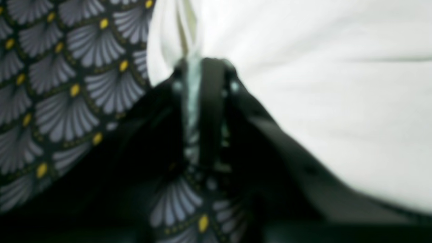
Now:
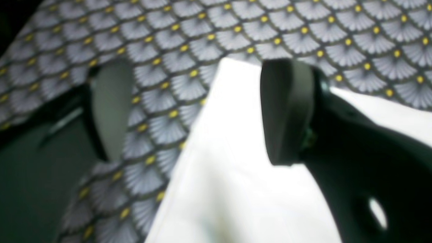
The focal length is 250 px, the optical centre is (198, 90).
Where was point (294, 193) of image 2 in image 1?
[296, 109]
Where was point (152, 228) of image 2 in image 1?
hidden
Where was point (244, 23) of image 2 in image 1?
out of view
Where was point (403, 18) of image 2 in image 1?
out of view
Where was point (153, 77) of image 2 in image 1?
out of view
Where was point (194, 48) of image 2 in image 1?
out of view
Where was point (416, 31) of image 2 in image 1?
out of view
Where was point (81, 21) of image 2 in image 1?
out of view
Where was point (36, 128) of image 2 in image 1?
on the gripper
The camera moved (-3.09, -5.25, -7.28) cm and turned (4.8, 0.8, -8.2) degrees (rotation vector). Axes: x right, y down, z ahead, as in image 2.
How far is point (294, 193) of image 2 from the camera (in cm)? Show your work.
In image 1: (296, 109)
Lens distortion: small
With the camera's turn undone = (296, 109) rotated by (-4.8, -0.8, 8.2) degrees = (288, 144)
Disparity in y = 144 - 193 = -49 px
Pixels from centre = 144 - 90 = 54 px
Depth = (focal length * move down - pixels from centre * move ahead) / disparity = (250 * (-5.25) - 54 * (-7.28)) / (-49) = (-1312.5 - (-393.12)) / (-49) = -919.38 / (-49) = 18.8 cm
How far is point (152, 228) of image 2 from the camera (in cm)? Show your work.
In image 1: hidden, so can't triangulate
Depth by eye ~ 18.4 cm
